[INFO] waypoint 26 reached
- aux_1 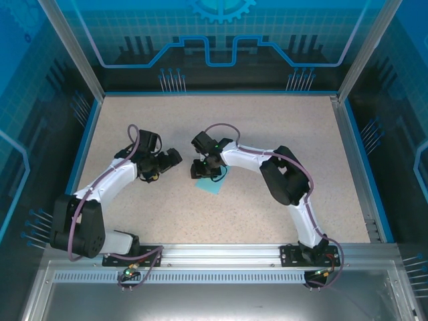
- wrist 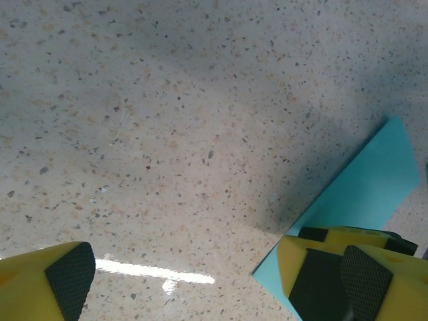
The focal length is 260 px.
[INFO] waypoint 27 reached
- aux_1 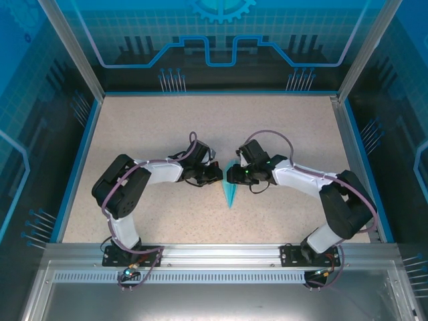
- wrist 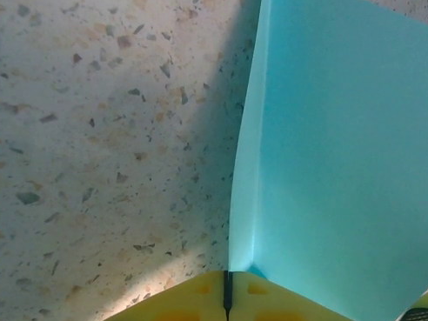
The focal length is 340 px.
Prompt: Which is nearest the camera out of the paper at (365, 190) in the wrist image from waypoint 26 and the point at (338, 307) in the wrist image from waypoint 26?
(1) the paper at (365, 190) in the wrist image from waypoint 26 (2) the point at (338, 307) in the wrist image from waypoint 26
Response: (2) the point at (338, 307) in the wrist image from waypoint 26

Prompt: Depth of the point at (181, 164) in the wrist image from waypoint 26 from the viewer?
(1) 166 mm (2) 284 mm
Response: (1) 166 mm

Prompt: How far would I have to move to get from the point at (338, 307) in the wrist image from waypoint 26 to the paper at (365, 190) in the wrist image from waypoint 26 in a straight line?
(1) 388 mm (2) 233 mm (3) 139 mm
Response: (3) 139 mm

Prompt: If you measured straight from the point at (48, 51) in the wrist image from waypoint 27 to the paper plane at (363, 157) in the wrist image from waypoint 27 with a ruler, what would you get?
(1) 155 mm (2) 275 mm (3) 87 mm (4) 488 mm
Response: (3) 87 mm

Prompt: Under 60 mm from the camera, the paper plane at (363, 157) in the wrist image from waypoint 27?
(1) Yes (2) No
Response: (2) No

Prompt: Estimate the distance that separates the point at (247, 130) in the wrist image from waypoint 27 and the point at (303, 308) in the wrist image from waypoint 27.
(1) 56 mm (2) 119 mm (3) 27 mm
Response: (1) 56 mm

